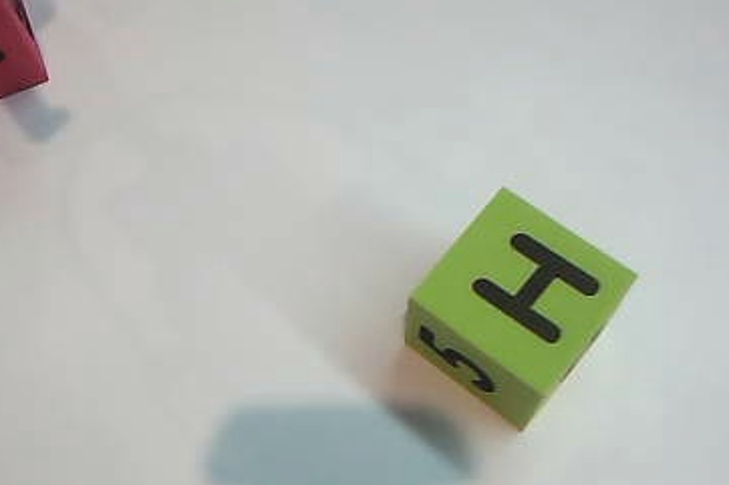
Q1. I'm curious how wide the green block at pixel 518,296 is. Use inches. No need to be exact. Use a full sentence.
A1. To fit around the green block at pixel 518,296, the fingers should spread 2 in.

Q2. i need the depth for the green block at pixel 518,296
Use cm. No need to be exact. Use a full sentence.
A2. The depth of the green block at pixel 518,296 is 29 cm.

